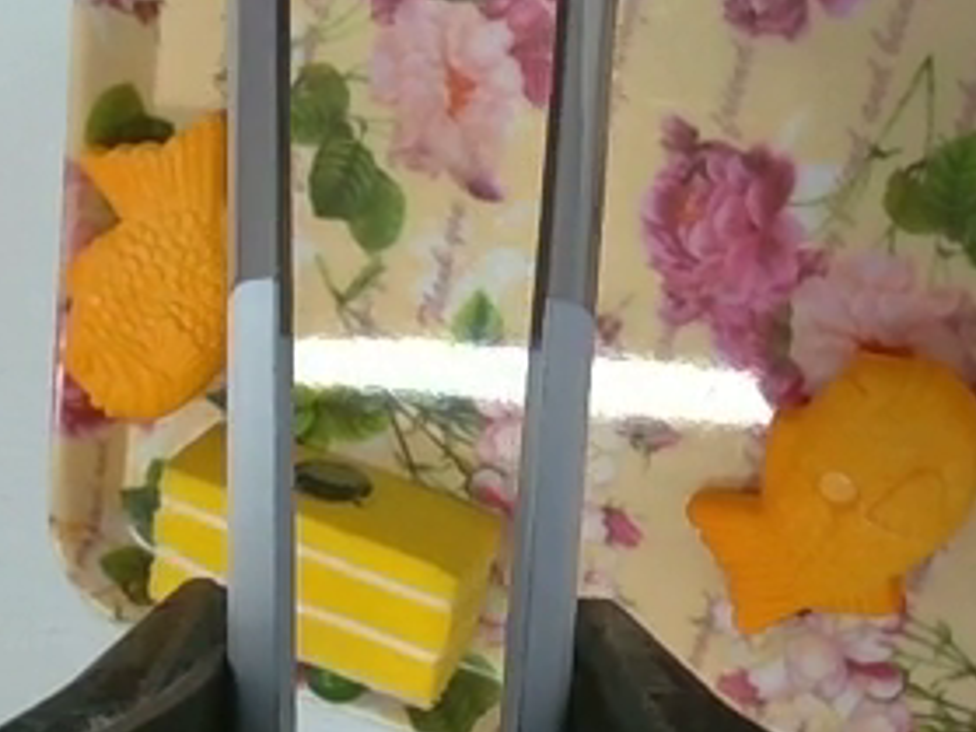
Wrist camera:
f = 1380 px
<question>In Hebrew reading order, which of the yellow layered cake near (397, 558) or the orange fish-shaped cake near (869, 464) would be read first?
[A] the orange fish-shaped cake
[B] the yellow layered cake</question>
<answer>[A] the orange fish-shaped cake</answer>
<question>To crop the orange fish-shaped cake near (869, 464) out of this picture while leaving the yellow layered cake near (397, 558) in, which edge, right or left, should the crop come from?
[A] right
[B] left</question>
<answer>[A] right</answer>
